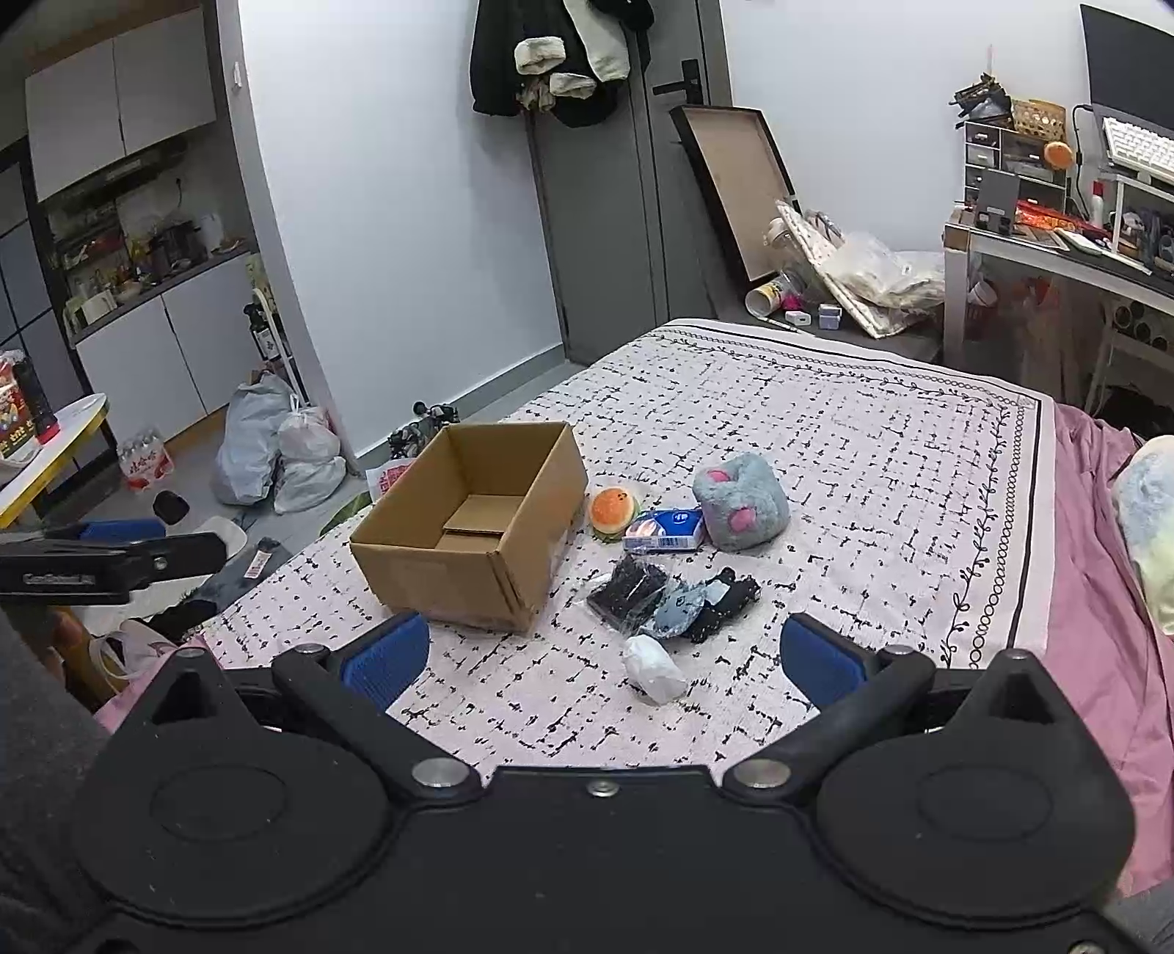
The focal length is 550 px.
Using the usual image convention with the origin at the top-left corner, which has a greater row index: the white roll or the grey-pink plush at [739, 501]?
the white roll
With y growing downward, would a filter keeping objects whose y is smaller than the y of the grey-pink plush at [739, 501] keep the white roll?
no
